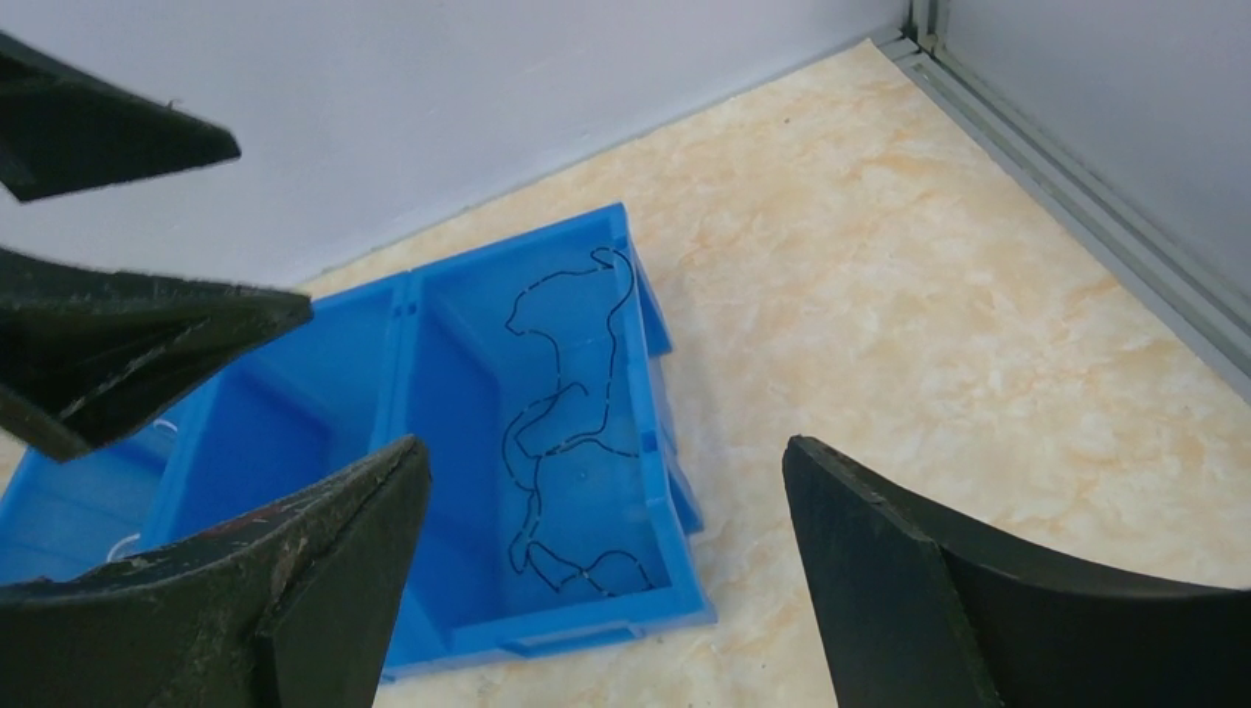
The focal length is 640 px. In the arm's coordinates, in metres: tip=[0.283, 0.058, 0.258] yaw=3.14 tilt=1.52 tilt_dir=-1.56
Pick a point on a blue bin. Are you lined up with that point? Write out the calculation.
Blue bin: pixel (489, 353)
Where the gripper would land, going straight down: (763, 667)
Gap right in the image ≈ -0.168 m
Gap up in the image ≈ 0.218 m
Image right, in the arm's axes = (cos(yaw), sin(yaw)) = (cos(3.14), sin(3.14)) = (-1.000, 0.002)
Image up, in the arm's axes = (-sin(yaw), cos(yaw)) = (-0.002, -1.000)
Move = gap right × image right + gap up × image up = -0.168 × (-1.000, 0.002) + 0.218 × (-0.002, -1.000) = (0.168, -0.218) m
Target = tip + move = (0.283, 0.058) + (0.168, -0.218) = (0.451, -0.160) m
Distance to move = √(0.168² + (-0.218)²) = 0.275 m
Lined up (within 0.02 m)? 0.275 ≥ 0.02, so no
